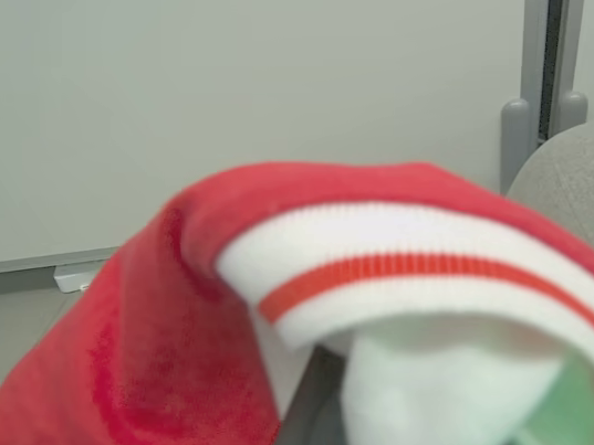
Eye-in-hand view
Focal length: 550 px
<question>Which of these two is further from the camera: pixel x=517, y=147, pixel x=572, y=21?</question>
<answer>pixel x=517, y=147</answer>
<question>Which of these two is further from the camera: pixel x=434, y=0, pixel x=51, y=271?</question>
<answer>pixel x=51, y=271</answer>
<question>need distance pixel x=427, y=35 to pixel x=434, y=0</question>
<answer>4.3 centimetres</answer>
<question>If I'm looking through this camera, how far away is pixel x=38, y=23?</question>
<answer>70.9 centimetres</answer>
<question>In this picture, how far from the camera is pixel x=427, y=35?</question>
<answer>67.4 centimetres</answer>
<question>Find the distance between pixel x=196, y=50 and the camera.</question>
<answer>71.1 centimetres</answer>
